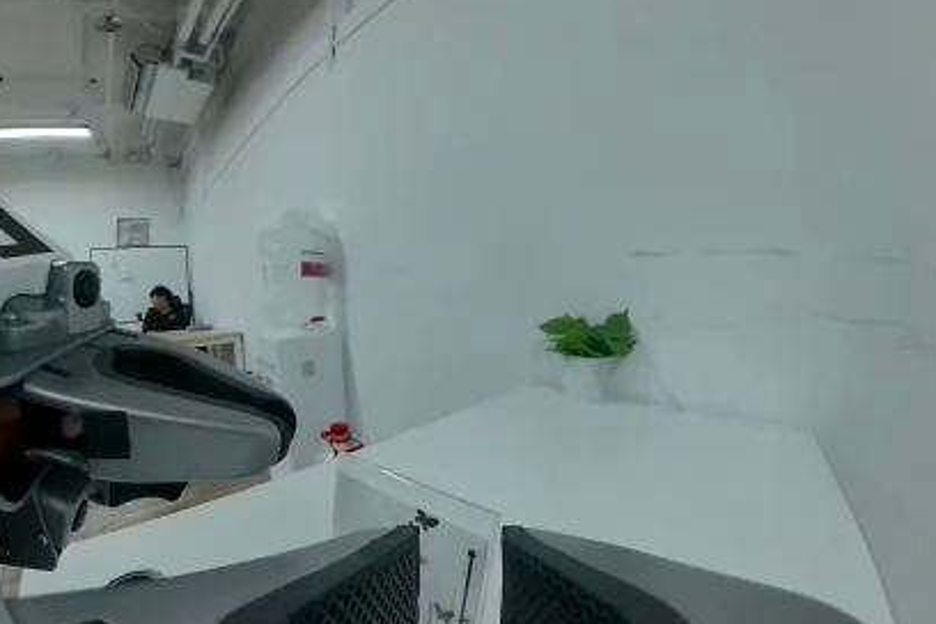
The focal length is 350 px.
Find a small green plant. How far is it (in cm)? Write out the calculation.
Pixel: (574, 338)
Edge pixels: (548, 341), (635, 332)
Span in the image = sqrt((635 - 548)^2 + (341 - 332)^2) = 87 px
Physical span: about 17.4 cm
Distance = focal length * physical span / span in the image = 350 * 17.4 / 87 = 70.0 cm
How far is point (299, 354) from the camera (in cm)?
120.8
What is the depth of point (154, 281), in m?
3.14
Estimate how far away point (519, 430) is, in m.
0.56
